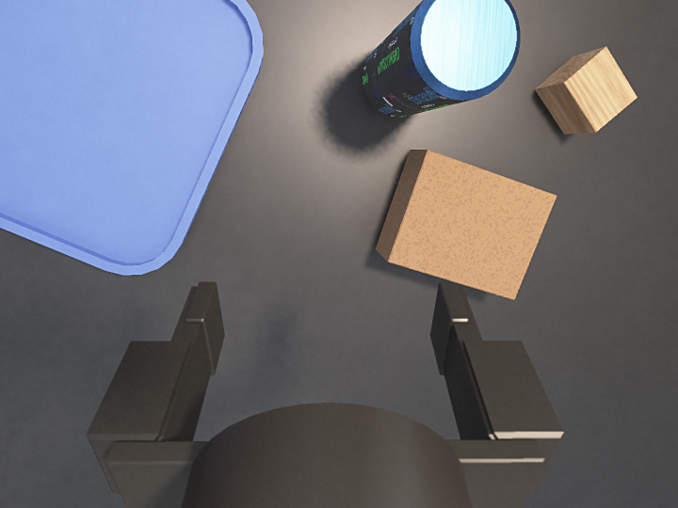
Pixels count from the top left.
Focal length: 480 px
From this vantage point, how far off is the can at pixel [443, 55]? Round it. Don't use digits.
nine inches
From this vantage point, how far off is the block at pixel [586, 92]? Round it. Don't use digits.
thirteen inches
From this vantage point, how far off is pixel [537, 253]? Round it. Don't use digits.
fifteen inches
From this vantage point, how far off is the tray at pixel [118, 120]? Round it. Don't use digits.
thirteen inches
